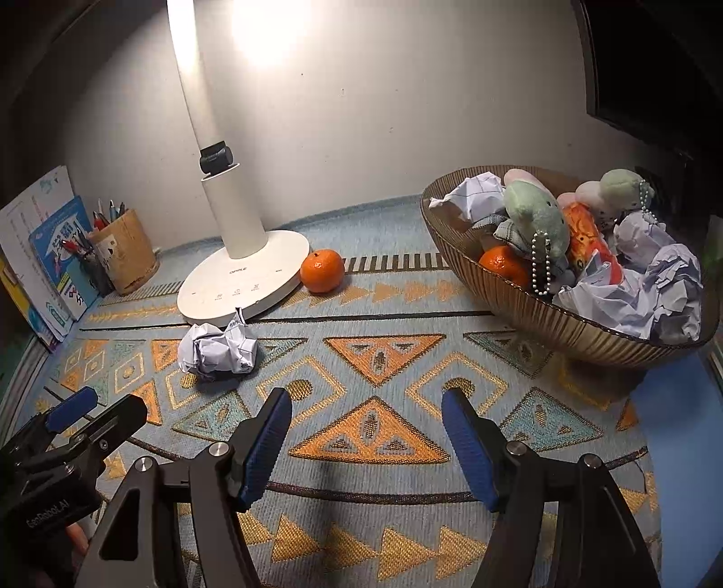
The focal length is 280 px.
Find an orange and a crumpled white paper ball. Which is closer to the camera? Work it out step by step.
Orange: pixel (322, 271), depth ≈ 22.5 cm
Crumpled white paper ball: pixel (218, 347), depth ≈ 16.6 cm
Depths: 16.6 < 22.5
Closer: crumpled white paper ball
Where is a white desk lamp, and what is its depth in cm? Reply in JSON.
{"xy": [240, 281], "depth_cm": 24.9}
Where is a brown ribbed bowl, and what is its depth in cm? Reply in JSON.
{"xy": [533, 312], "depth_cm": 10.7}
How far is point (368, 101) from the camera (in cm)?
22.7
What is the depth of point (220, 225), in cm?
26.0
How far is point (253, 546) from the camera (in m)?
0.10
